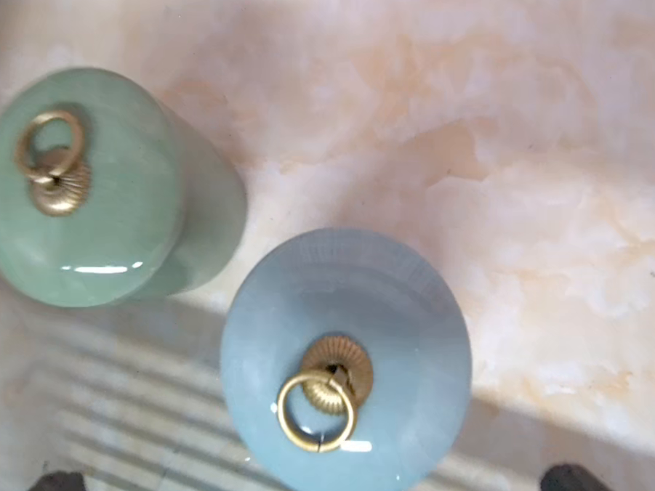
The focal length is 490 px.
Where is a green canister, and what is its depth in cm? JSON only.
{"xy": [111, 196], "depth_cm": 16.4}
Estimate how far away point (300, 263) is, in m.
0.15
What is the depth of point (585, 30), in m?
0.24
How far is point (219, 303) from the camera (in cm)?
24.9
